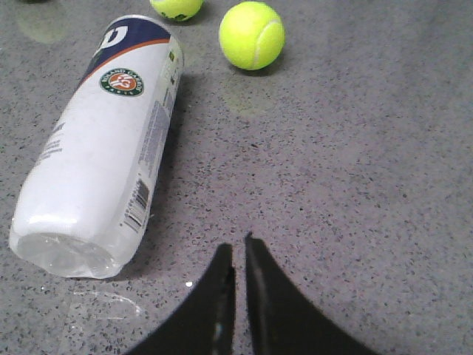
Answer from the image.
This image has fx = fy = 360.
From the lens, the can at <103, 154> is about 21.5 centimetres away.
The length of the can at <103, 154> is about 20.9 centimetres.
